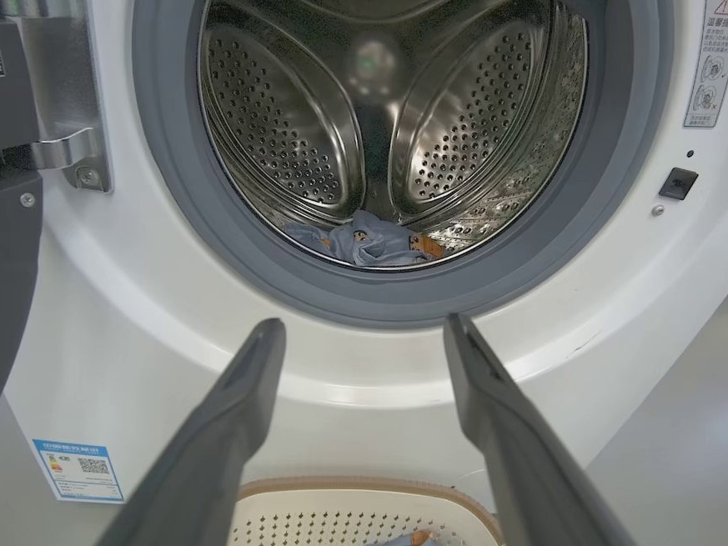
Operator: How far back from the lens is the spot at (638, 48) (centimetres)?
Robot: 23 centimetres.
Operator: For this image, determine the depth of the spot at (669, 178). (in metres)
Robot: 0.28 metres.
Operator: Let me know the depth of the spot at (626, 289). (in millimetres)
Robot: 325 millimetres.
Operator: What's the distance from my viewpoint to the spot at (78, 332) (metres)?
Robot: 0.31 metres.
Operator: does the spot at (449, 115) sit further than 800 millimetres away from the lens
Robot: No.
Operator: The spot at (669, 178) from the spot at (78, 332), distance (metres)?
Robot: 0.44 metres.
